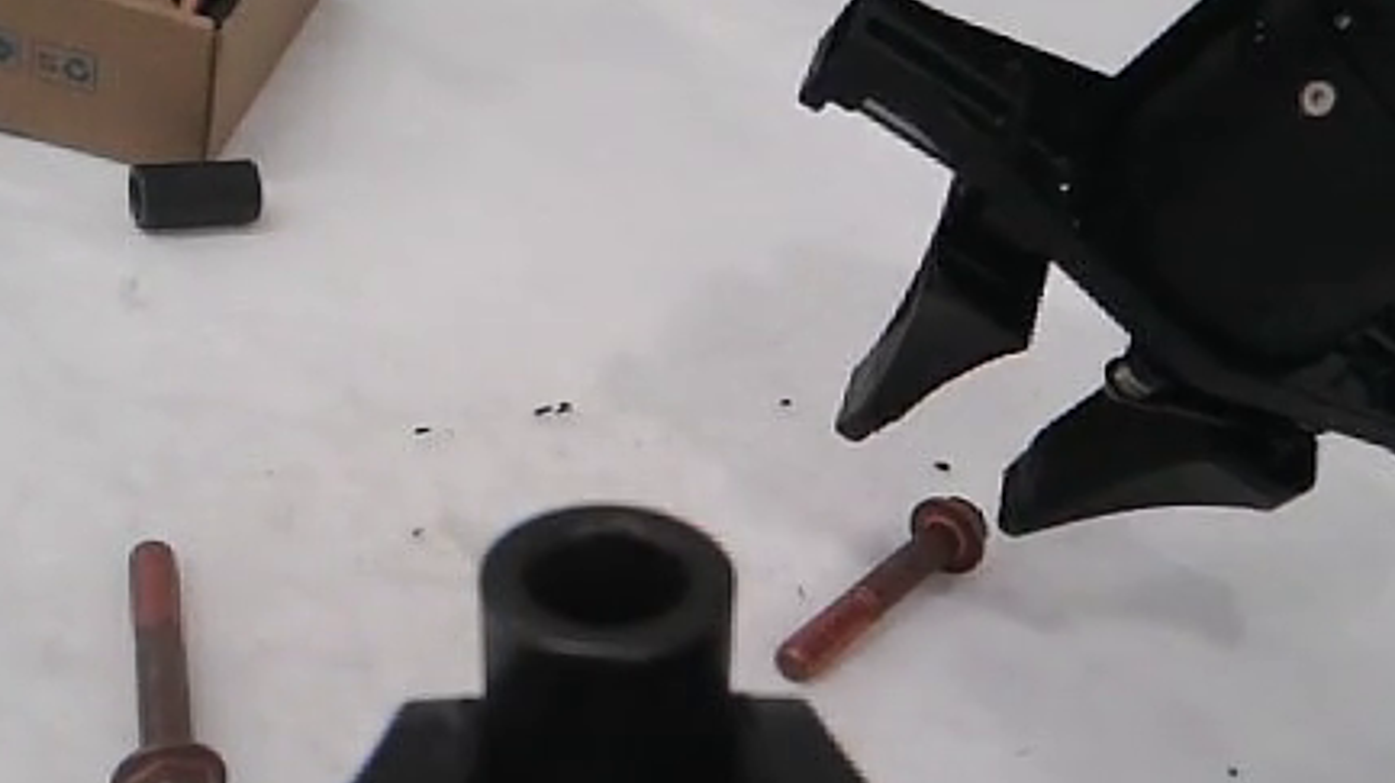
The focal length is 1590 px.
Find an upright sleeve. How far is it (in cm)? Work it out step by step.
Position in the image: (610, 646)
Opposite edges: (478, 757), (732, 757)
Apparent size = 732 − 478 = 254 px
Actual size ≈ 1.7 cm
Distance = focal length × actual size / apparent size = 1590 × 1.7 / 254 = 10.6 cm
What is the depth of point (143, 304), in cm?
39.7
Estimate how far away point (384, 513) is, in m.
0.355
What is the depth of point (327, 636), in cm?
32.3
